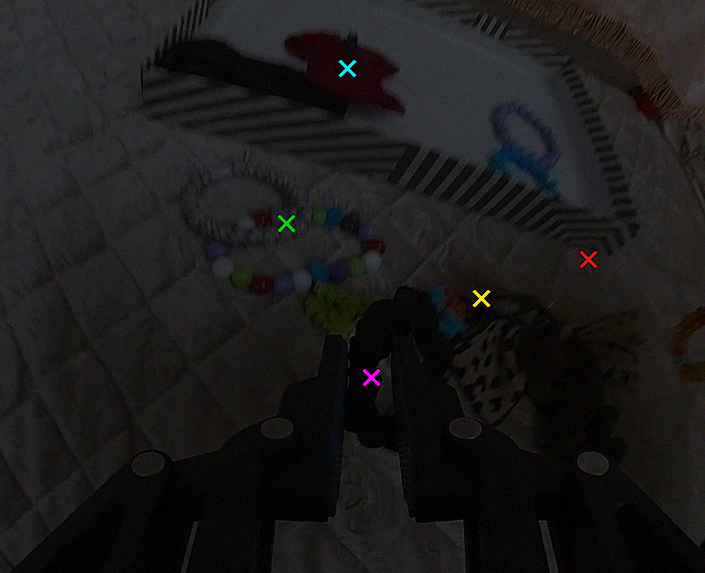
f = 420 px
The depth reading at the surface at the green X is 19.7 cm.
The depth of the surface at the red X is 26.5 cm.
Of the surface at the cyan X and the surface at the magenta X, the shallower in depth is the surface at the magenta X.
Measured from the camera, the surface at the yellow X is 19.1 cm away.
